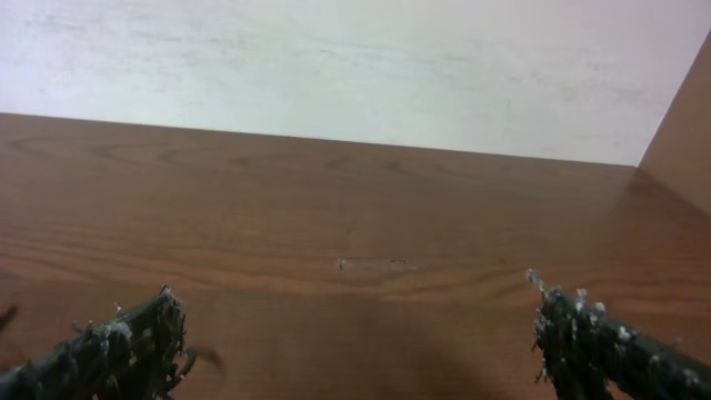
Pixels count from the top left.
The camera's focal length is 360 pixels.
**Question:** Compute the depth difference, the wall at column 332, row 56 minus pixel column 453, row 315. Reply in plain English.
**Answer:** Behind pixel column 453, row 315, at a greater camera distance, sits the wall at column 332, row 56, by 228 mm.

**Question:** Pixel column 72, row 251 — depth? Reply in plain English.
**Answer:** In this image, the depth of pixel column 72, row 251 is roughly 335 mm.

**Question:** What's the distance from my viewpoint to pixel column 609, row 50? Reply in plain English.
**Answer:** Pixel column 609, row 50 sits 549 mm from the camera.

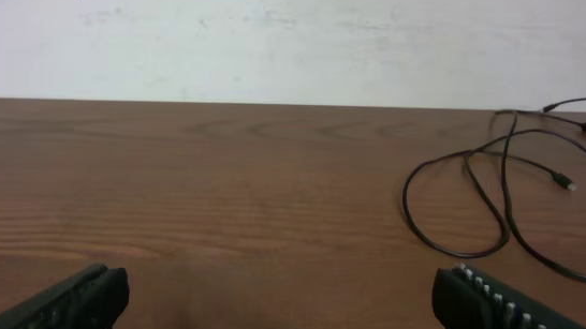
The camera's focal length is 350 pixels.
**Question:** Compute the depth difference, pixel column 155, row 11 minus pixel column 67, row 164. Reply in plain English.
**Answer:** Behind pixel column 67, row 164, at a greater camera distance, sits pixel column 155, row 11, by 94 mm.

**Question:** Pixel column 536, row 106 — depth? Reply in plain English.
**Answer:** In this image, the depth of pixel column 536, row 106 is roughly 705 mm.

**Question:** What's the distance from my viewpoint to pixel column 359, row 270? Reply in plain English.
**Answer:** Pixel column 359, row 270 sits 317 mm from the camera.

